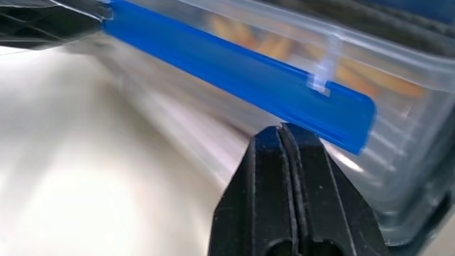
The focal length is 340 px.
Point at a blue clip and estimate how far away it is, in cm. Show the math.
Pixel: (240, 75)
Edge pixels: (227, 91), (246, 49)
Size in the image = √((246 - 227)² + (91 - 49)²) = 46 px
Real size ≈ 1.7 cm
Depth = focal length × real size / size in the image = 340 × 1.7 / 46 = 12.6 cm
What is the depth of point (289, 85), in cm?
10.8
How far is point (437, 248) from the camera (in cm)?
10.6
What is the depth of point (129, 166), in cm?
20.7
